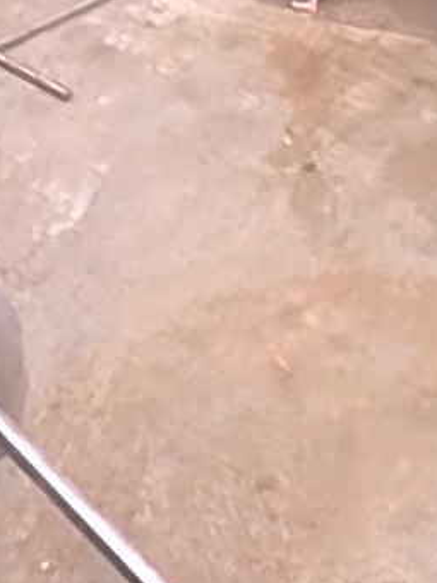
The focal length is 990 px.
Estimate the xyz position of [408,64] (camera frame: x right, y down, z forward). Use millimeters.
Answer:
(184, -219, 933)

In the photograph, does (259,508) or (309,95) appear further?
(309,95)

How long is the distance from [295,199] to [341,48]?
0.760ft

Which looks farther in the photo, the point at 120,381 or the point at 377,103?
the point at 377,103

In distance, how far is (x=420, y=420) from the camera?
66.3 centimetres

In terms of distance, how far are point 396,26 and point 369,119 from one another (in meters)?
0.197

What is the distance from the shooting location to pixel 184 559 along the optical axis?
1.929ft

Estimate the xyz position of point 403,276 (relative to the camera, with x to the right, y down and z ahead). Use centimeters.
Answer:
(13.8, -1.1, 73.5)

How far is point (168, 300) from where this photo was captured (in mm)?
712

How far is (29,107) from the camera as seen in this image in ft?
2.698

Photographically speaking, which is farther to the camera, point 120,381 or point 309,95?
point 309,95

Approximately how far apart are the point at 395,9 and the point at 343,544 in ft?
2.000

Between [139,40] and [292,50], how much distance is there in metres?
0.144

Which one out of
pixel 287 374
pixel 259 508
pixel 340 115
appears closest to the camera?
pixel 259 508

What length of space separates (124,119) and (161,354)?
0.235m

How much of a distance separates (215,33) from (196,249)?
28.4 cm

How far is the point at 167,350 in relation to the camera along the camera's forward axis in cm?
68.3

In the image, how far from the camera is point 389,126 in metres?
0.843

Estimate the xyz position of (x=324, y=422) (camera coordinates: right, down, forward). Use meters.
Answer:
(0.069, 0.083, 0.658)

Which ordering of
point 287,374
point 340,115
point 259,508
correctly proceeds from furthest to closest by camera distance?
1. point 340,115
2. point 287,374
3. point 259,508

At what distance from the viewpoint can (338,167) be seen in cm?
80.0

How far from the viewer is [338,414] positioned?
2.178 feet

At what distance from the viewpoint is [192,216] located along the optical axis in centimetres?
76.1
